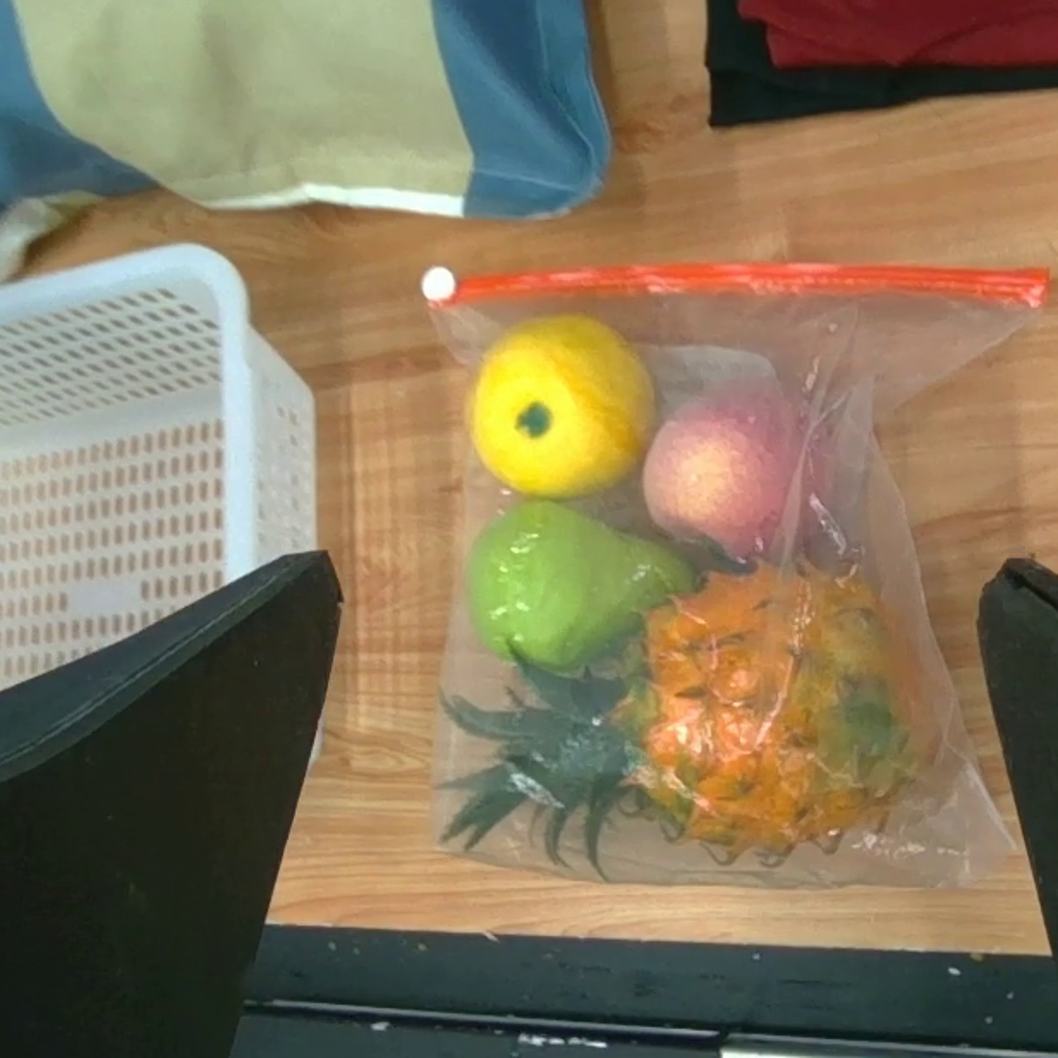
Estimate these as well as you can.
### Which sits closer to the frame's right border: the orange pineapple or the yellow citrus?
the orange pineapple

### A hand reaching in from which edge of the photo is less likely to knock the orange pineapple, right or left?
left

